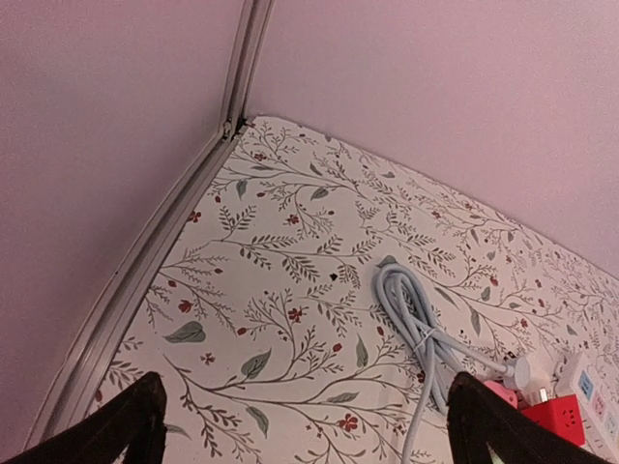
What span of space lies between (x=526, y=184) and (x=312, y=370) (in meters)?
0.48

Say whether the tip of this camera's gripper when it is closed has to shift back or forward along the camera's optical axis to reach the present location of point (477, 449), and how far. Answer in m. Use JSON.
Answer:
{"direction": "back", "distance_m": 0.018}

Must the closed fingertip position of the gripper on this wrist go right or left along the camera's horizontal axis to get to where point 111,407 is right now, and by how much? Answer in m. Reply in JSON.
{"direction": "left", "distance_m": 0.052}

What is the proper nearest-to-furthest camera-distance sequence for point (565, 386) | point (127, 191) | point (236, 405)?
1. point (236, 405)
2. point (127, 191)
3. point (565, 386)

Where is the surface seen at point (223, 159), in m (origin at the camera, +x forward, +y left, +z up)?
(0.400, 0.103, 0.085)

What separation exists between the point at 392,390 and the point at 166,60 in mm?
353

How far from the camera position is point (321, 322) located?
291 millimetres

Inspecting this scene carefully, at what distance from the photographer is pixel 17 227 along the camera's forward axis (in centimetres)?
13.9

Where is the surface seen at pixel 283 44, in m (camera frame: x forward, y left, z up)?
(0.413, 0.031, 0.255)

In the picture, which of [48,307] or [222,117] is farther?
[222,117]

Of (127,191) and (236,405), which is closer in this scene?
(236,405)

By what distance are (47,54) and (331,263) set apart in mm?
300

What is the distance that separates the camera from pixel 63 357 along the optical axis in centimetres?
21.1

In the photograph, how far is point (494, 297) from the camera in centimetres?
38.2

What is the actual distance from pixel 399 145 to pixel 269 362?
38.1 centimetres

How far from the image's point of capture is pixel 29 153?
132 millimetres

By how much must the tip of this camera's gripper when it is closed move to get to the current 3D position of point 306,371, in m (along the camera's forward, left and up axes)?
(0.164, 0.000, -0.067)

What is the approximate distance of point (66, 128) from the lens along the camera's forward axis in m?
0.16

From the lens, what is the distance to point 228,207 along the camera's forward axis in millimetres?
345

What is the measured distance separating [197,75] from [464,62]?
344 mm

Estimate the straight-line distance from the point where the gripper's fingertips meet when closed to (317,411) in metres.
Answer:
0.17

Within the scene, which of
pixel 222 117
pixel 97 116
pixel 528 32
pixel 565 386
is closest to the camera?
pixel 97 116

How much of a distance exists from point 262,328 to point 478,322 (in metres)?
0.26

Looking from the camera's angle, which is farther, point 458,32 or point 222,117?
point 222,117

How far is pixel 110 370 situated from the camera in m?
0.20

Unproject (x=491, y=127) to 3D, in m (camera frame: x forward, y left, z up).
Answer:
(0.429, -0.280, 0.152)

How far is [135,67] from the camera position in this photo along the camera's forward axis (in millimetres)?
204
